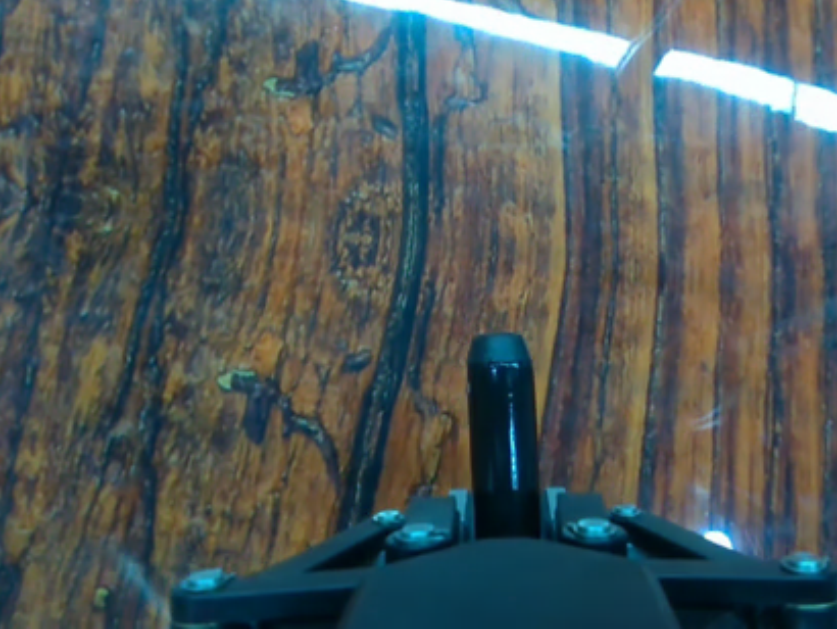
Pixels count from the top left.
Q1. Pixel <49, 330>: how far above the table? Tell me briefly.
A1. Relative to the table, the height of pixel <49, 330> is 0 in.

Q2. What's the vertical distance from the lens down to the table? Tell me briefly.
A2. The camera is 13 in above the table.

